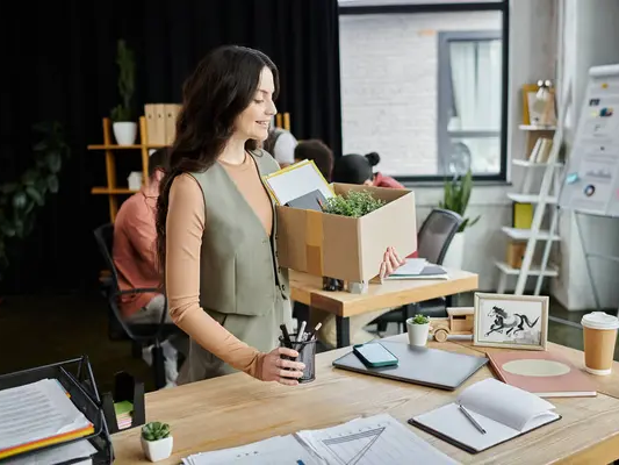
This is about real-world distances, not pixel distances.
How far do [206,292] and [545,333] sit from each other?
82cm

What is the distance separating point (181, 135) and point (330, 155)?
82.4 inches

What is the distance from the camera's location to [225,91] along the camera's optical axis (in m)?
1.57

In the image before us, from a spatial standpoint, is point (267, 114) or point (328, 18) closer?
point (267, 114)

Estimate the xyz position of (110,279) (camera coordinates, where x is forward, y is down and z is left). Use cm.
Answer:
(321, 21, 90)

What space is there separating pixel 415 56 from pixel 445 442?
4.73m

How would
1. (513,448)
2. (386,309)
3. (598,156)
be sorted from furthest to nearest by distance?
(598,156), (386,309), (513,448)

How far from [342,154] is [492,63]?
1400 mm

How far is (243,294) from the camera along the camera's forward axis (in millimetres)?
1685

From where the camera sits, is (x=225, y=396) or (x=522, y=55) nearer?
(x=225, y=396)

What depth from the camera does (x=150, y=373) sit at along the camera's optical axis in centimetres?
392

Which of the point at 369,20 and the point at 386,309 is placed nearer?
the point at 386,309

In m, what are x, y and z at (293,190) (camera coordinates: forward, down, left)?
(1.71, -0.10, 0.04)

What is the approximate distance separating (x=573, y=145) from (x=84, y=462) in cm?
398

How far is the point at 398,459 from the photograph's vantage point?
1.19 m

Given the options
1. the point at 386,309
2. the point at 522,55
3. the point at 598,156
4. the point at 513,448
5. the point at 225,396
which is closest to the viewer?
the point at 513,448

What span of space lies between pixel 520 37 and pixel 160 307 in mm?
3598

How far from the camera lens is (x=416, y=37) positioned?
5.57m

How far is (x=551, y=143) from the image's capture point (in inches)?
194

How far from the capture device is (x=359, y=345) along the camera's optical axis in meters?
1.75

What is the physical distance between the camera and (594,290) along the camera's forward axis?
14.4 feet

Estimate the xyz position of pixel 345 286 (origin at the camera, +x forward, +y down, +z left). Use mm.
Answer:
(2697, 207, -138)

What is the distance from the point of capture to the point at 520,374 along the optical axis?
155cm
